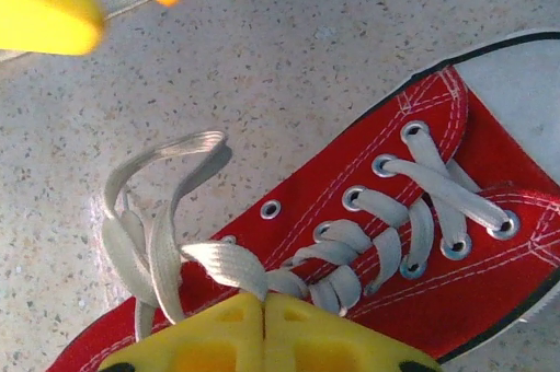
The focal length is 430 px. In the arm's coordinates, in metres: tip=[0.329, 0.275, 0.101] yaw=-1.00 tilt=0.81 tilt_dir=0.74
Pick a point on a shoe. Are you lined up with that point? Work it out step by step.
Shoe: at (436, 224)
Going straight down, the gripper lands at: (305, 311)
Offset right in the image ≈ 0.048 m
Offset up in the image ≈ 0.026 m
Image right, in the arm's axes = (cos(yaw), sin(yaw)) = (cos(-1.00), sin(-1.00)) = (0.540, -0.841)
Image up, in the arm's axes = (-sin(yaw), cos(yaw)) = (0.841, 0.540)
Move = offset right × image right + offset up × image up = 0.048 × (0.540, -0.841) + 0.026 × (0.841, 0.540) = (0.048, -0.026) m
Target = tip + move = (0.329, 0.275) + (0.048, -0.026) = (0.377, 0.249) m
Length of the move = √(0.048² + (-0.026)²) = 0.055 m
Lined up (within 0.02 m)? 0.055 ≥ 0.02, so no
